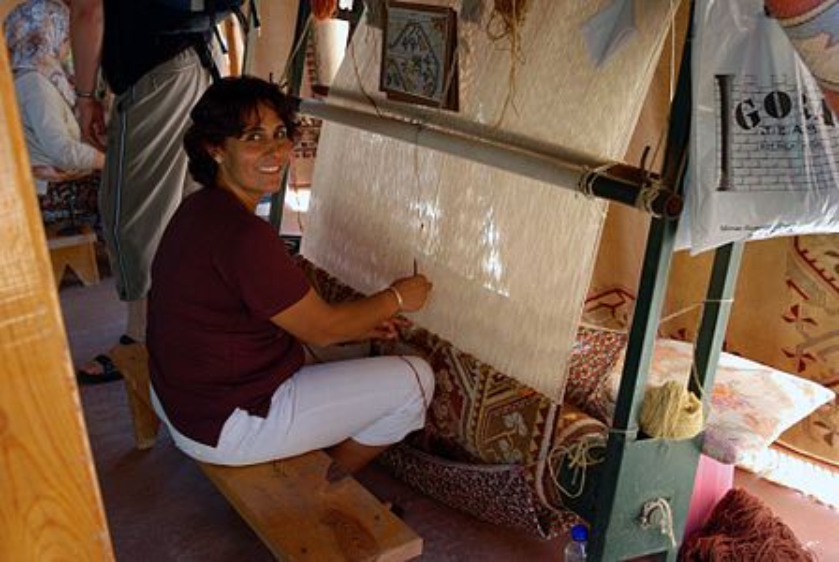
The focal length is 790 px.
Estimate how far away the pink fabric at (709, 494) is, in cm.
194.9
